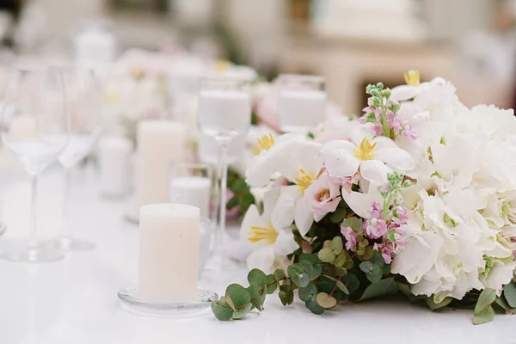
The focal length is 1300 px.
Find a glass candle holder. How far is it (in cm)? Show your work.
Pixel: (223, 129)
Edges: (219, 267), (224, 77)
Span in pixels = √((224 - 219)² + (267 - 77)²) = 190 px
Physical span ≈ 22.9 cm
Depth = focal length · physical span / span in pixels = 1300 · 22.9 / 190 = 156.7 cm
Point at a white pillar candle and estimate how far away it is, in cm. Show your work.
Pixel: (168, 253)
Edges: (166, 302), (170, 204)
Span in pixels = √((170 - 166)² + (302 - 204)²) = 98 px
Physical span ≈ 10.2 cm
Depth = focal length · physical span / span in pixels = 1300 · 10.2 / 98 = 135.3 cm
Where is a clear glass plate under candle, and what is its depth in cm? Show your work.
Pixel: (168, 308)
Edges: (119, 297), (218, 299)
Span in pixels = √((218 - 119)² + (299 - 297)²) = 99 px
Physical span ≈ 10.2 cm
Depth = focal length · physical span / span in pixels = 1300 · 10.2 / 99 = 133.9 cm
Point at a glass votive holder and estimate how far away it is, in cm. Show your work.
Pixel: (301, 102)
Edges: (296, 132), (305, 76)
Span in pixels = √((305 - 296)² + (132 - 76)²) = 57 px
Physical span ≈ 7.5 cm
Depth = focal length · physical span / span in pixels = 1300 · 7.5 / 57 = 171.1 cm
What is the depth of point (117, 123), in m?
2.230
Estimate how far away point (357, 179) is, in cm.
134.6
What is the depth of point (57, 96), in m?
1.527
